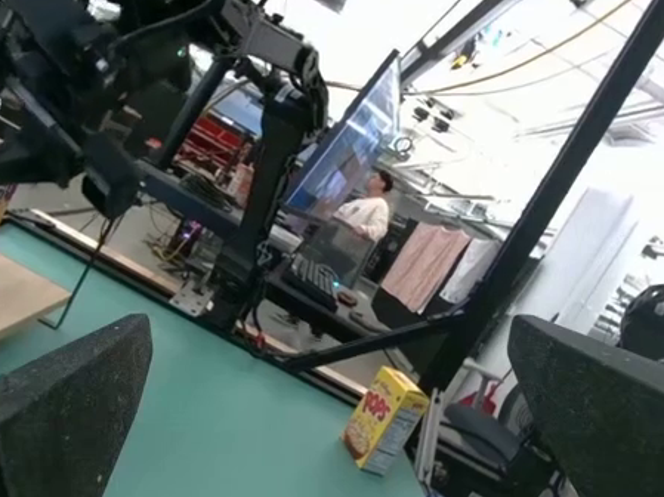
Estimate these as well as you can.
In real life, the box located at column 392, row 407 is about 12.5 centimetres long.
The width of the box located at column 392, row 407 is 7.0 centimetres.
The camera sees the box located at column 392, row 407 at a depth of 57.8 centimetres.
